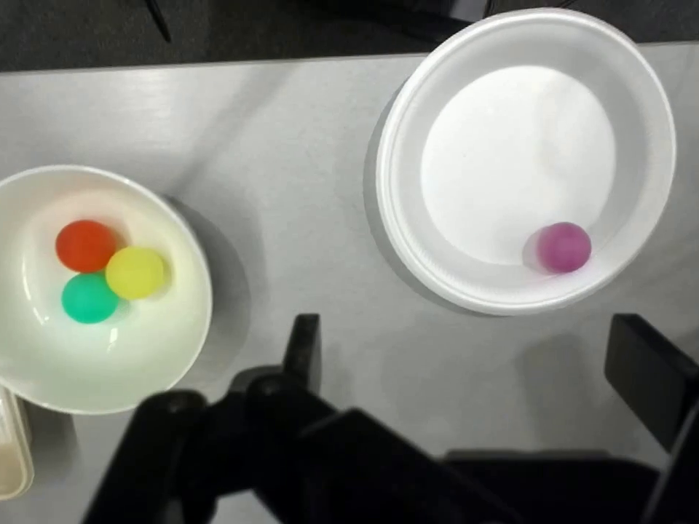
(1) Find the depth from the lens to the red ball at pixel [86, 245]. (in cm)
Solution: About 39.8 centimeters
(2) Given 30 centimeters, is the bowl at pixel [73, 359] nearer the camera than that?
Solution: No
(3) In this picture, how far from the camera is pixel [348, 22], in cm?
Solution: About 112.9 centimeters
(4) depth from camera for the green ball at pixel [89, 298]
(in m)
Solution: About 0.404 meters
